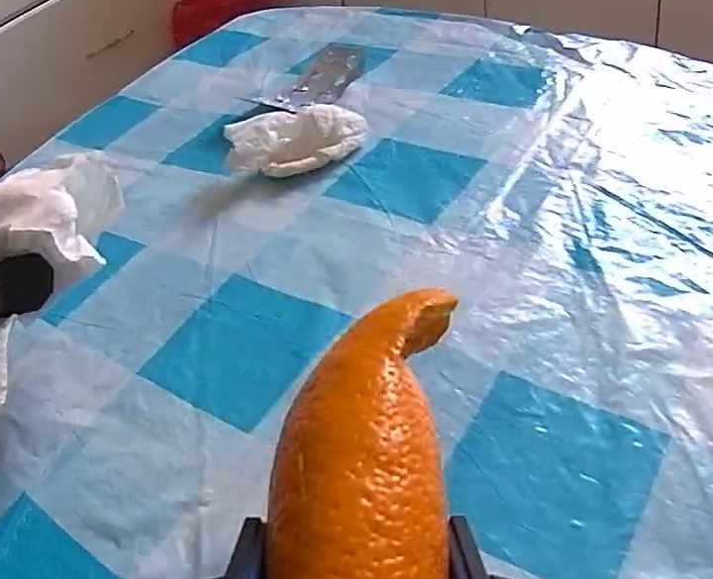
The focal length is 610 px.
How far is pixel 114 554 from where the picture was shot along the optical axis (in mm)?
146

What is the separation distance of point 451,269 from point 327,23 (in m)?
0.30

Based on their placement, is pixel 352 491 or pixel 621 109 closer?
pixel 352 491

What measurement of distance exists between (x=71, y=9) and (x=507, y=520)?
1408 millimetres

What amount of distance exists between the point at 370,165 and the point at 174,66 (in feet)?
0.76

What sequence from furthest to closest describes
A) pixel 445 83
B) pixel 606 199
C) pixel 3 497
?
pixel 445 83 → pixel 606 199 → pixel 3 497

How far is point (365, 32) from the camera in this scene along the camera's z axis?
0.41 m

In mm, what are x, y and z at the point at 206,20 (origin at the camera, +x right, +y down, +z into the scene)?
(-346, -646, 1314)

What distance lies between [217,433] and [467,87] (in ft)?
0.79

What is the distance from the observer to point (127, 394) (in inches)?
7.55

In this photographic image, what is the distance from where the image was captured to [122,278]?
0.792 ft

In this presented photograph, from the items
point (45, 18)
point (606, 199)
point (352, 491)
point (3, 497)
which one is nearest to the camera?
point (352, 491)

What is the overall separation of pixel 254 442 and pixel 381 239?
98 millimetres

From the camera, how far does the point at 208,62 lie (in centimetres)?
41.4

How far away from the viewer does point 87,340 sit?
8.49 inches

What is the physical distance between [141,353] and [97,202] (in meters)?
0.06

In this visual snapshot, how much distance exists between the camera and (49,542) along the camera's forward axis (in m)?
0.15

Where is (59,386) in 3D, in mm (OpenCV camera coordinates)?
(-107, 32, 199)

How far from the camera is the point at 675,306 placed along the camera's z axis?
0.19 m

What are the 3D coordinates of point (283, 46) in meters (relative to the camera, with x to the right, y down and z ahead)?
(-0.051, -0.177, 0.415)

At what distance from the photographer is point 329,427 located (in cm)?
10.3

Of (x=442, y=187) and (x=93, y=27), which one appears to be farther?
(x=93, y=27)

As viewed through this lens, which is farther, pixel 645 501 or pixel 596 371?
pixel 596 371
